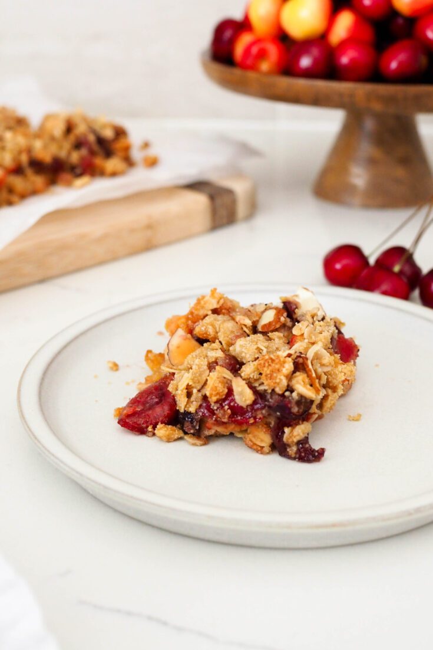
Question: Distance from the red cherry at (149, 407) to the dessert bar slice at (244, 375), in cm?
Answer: 3.7

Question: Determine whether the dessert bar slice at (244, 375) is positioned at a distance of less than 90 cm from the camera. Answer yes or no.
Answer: yes

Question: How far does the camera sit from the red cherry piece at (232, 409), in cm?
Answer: 43.9

